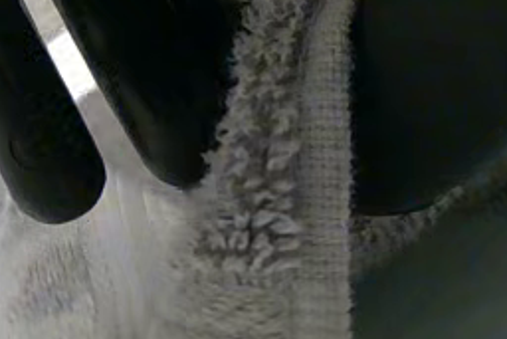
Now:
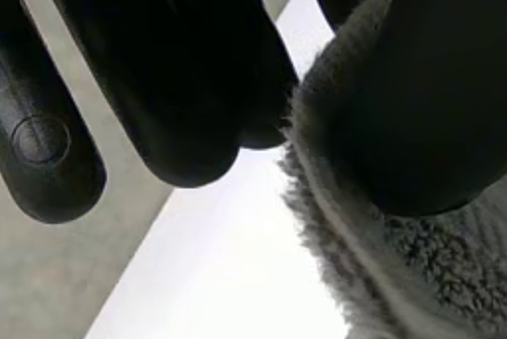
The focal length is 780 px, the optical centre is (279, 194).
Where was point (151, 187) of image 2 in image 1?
hidden
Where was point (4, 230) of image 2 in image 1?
out of view
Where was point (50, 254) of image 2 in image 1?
out of view
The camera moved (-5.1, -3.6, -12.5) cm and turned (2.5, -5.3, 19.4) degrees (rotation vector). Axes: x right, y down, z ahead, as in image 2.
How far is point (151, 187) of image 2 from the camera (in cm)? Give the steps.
Match in image 1: hidden, so can't triangulate
Depth by eye ≈ 79.2 cm
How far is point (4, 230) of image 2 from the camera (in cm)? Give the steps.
Match in image 1: out of view, so can't triangulate
Depth by eye ≈ 74.0 cm
